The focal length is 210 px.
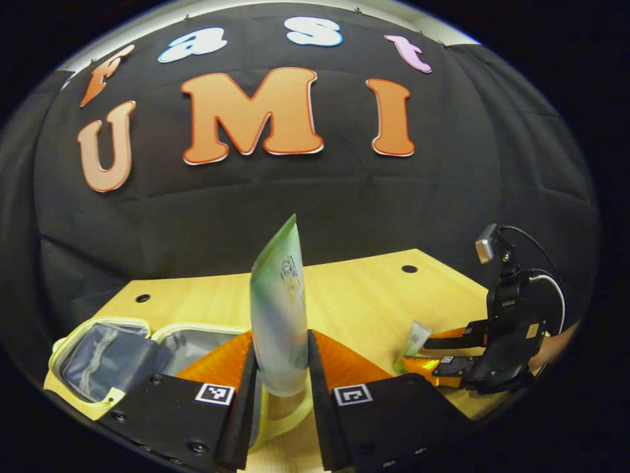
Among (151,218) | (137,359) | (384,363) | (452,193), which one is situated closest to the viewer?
(137,359)

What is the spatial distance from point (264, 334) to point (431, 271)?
72.4 cm

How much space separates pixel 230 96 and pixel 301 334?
0.610 m

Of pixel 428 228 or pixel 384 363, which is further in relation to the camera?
pixel 428 228

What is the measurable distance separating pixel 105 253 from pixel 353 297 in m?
0.906

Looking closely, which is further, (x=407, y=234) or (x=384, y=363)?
(x=407, y=234)

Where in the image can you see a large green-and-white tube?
(277, 302)

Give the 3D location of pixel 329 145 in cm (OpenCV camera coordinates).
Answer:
(5.1, -29.9, 56.0)

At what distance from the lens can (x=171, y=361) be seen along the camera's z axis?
10.56 inches

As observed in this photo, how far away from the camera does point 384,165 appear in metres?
0.629

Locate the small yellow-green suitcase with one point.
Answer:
(92,405)

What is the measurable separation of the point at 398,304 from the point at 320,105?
656 millimetres

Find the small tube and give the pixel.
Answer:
(415, 338)

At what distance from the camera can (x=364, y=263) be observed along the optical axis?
0.759 meters

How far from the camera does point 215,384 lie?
65 mm

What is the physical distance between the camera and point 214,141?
0.465m

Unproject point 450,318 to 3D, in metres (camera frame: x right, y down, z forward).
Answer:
(0.355, 0.229, 0.415)

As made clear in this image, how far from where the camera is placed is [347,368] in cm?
8.8

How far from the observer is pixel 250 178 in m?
0.549

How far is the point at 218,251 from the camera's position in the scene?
633 millimetres
